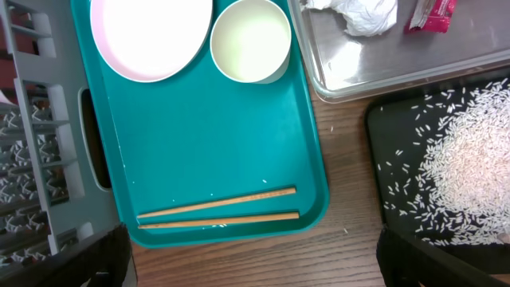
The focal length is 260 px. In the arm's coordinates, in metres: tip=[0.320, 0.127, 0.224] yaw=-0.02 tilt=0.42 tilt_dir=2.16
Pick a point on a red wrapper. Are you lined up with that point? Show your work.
Red wrapper: pixel (431, 19)
Where the gripper would land: (299, 155)
Offset right in the image ≈ 0.117 m
Offset up in the image ≈ 0.133 m
Image right, in the arm's axes = (cos(yaw), sin(yaw)) = (cos(-0.02), sin(-0.02)) = (1.000, -0.020)
Image up, in the arm's axes = (-sin(yaw), cos(yaw)) = (0.020, 1.000)
Move = offset right × image right + offset up × image up = 0.117 × (1.000, -0.020) + 0.133 × (0.020, 1.000) = (0.120, 0.131) m
Target = tip + move = (0.320, 0.127) + (0.120, 0.131) = (0.440, 0.258) m
Length of the move = √(0.120² + 0.131²) = 0.178 m
Lined up (within 0.02 m)? 0.178 ≥ 0.02, so no
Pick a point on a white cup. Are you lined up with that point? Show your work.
White cup: pixel (252, 34)
Where the gripper would land: (299, 155)
Offset right in the image ≈ -0.040 m
Offset up in the image ≈ 0.121 m
Image right, in the arm's axes = (cos(yaw), sin(yaw)) = (cos(-0.02), sin(-0.02)) = (1.000, -0.020)
Image up, in the arm's axes = (-sin(yaw), cos(yaw)) = (0.020, 1.000)
Move = offset right × image right + offset up × image up = -0.040 × (1.000, -0.020) + 0.121 × (0.020, 1.000) = (-0.038, 0.122) m
Target = tip + move = (0.320, 0.127) + (-0.038, 0.122) = (0.282, 0.249) m
Length of the move = √((-0.038)² + 0.122²) = 0.128 m
Lined up (within 0.02 m)? 0.128 ≥ 0.02, so no
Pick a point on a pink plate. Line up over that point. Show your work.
Pink plate: pixel (149, 32)
Where the gripper would land: (299, 155)
Offset right in the image ≈ -0.208 m
Offset up in the image ≈ 0.162 m
Image right, in the arm's axes = (cos(yaw), sin(yaw)) = (cos(-0.02), sin(-0.02)) = (1.000, -0.020)
Image up, in the arm's axes = (-sin(yaw), cos(yaw)) = (0.020, 1.000)
Move = offset right × image right + offset up × image up = -0.208 × (1.000, -0.020) + 0.162 × (0.020, 1.000) = (-0.205, 0.166) m
Target = tip + move = (0.320, 0.127) + (-0.205, 0.166) = (0.115, 0.293) m
Length of the move = √((-0.205)² + 0.166²) = 0.264 m
Already lined up (within 0.02 m)? 0.264 ≥ 0.02, so no
